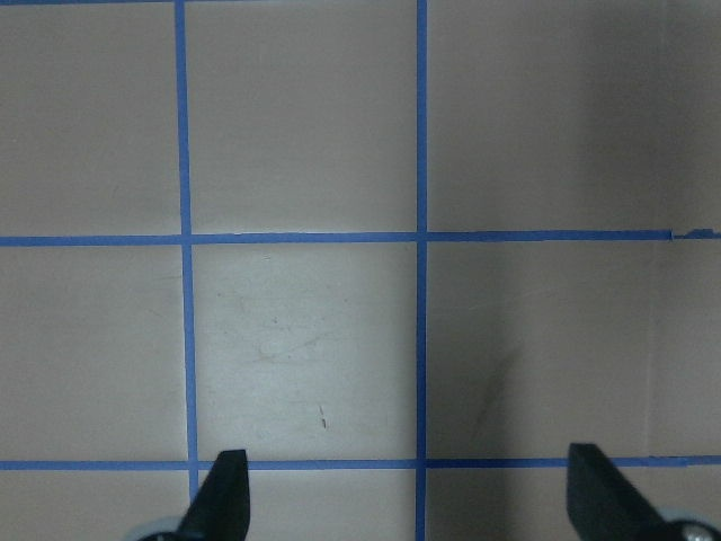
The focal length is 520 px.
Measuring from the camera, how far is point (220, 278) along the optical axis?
0.54 m

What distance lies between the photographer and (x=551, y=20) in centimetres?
51.6

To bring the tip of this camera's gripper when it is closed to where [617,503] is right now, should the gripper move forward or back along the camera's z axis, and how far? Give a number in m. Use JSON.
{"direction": "back", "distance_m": 0.044}

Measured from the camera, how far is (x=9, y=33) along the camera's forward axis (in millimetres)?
516

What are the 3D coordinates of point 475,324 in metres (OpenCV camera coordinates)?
(0.116, 0.053, 0.539)

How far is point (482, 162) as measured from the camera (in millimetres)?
526

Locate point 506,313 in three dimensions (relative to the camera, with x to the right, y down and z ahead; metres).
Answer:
(0.147, 0.043, 0.538)

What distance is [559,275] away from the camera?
53.5 centimetres

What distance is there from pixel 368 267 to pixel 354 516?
10.46 inches

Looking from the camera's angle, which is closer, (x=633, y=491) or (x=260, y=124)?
(x=633, y=491)

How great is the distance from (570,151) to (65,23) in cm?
51.9

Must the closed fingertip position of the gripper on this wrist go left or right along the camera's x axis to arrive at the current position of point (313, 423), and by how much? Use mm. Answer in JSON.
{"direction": "left", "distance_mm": 65}

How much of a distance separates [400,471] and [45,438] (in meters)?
0.38

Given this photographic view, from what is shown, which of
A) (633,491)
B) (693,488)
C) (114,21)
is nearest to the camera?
(633,491)

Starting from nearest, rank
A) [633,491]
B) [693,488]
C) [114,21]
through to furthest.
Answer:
[633,491], [114,21], [693,488]

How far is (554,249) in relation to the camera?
53.3cm

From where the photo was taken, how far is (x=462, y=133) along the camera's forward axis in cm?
52.4

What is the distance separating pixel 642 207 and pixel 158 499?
588mm

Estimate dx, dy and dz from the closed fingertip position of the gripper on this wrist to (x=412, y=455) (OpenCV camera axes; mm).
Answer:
(40, 136, 390)

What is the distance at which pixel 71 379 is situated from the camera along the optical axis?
54.4 cm

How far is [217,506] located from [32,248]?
522 millimetres

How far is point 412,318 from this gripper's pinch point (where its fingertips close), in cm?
38.1

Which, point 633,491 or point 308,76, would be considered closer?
point 633,491

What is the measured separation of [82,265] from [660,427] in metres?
0.62

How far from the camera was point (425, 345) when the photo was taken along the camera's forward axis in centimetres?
54.1

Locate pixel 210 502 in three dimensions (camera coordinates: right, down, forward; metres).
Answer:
(-0.035, 0.052, 0.118)
